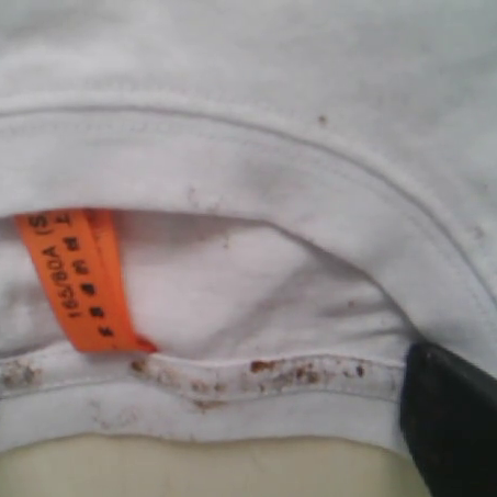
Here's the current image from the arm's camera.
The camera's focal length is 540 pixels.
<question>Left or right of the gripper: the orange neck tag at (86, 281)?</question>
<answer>That's left.</answer>
